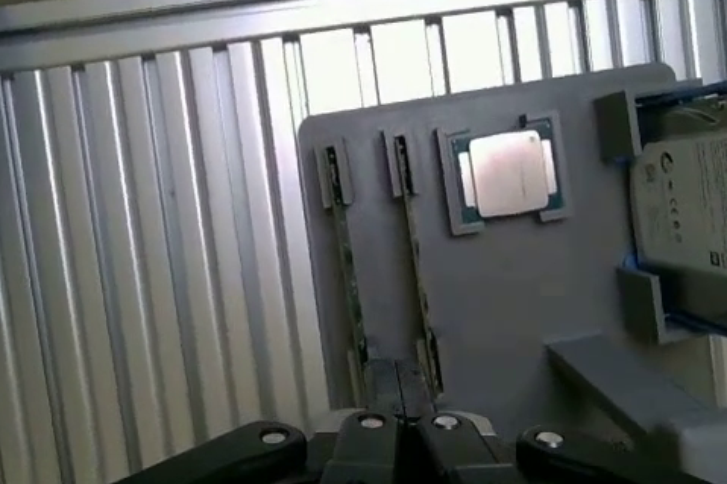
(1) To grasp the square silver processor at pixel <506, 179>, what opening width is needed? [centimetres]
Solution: 4.5 cm
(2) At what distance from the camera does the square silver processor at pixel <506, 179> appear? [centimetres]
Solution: 31.1 cm
